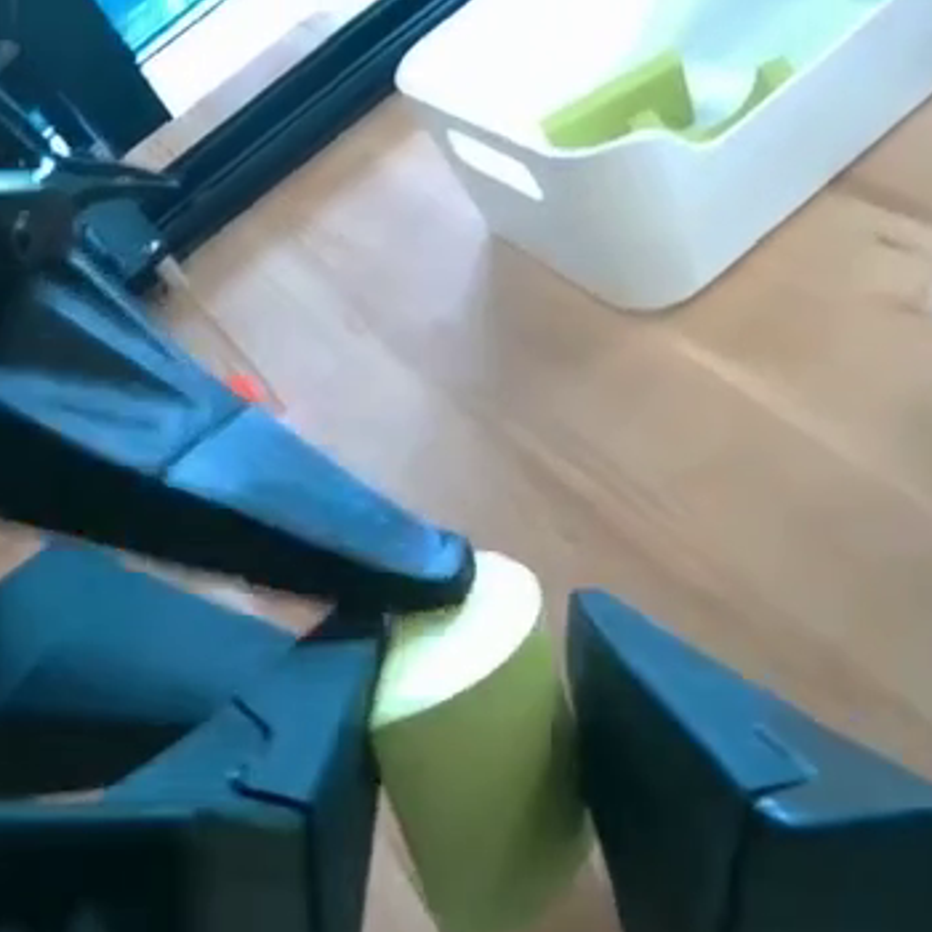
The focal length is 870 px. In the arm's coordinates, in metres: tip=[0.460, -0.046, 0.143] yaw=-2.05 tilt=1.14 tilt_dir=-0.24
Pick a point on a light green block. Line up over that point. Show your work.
Light green block: pixel (467, 696)
Going straight down, the gripper lands at: (481, 626)
Offset right in the picture ~ 0.003 m
Offset up in the picture ~ -0.017 m
Picture right, in the arm's axes = (cos(yaw), sin(yaw)) = (cos(-2.05), sin(-2.05)) = (-0.461, -0.887)
Picture up, in the arm's axes = (-sin(yaw), cos(yaw)) = (0.887, -0.461)
Move = offset right * picture right + offset up * picture up = 0.003 * (-0.461, -0.887) + (-0.017) * (0.887, -0.461) = (-0.016, 0.005) m
Target = tip + move = (0.460, -0.046) + (-0.016, 0.005) = (0.444, -0.041) m
Distance to move = sqrt((-0.016)**2 + 0.005**2) = 0.017 m
Lined up before moving (within 0.02 m)? 0.017 < 0.02, so yes
